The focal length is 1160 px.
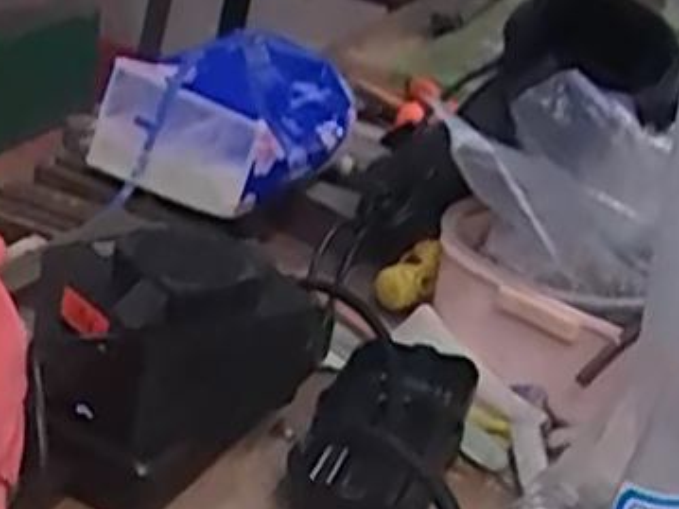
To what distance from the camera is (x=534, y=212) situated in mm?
472

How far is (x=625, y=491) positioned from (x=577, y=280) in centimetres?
16.4

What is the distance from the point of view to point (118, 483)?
0.388 m

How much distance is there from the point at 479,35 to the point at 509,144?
1.742 feet

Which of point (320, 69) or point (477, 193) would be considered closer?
point (477, 193)

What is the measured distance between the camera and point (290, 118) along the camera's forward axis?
1.939 ft

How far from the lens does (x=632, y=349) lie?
1.338 feet

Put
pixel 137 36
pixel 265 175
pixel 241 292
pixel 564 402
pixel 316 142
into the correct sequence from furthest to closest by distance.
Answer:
pixel 137 36
pixel 316 142
pixel 265 175
pixel 564 402
pixel 241 292

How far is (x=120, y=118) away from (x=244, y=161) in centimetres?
6.6

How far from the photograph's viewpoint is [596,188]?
0.482 m

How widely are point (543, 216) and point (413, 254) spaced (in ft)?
0.338

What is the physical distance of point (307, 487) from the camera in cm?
41.0

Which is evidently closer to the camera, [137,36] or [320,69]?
[320,69]

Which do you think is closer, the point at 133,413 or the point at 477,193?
the point at 133,413

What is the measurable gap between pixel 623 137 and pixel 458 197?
0.074m

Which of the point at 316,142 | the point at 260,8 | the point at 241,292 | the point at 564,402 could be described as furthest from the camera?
the point at 260,8

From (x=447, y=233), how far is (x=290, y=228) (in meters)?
0.122

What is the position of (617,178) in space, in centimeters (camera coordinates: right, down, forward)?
(11.1, -3.0, 47.3)

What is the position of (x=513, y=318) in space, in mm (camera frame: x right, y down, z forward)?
(70, 26, 470)

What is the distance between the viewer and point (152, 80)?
0.540 meters

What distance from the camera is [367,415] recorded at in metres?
0.447

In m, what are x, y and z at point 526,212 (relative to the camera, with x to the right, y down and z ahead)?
(0.076, -0.017, 0.476)

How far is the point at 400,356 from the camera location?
469mm
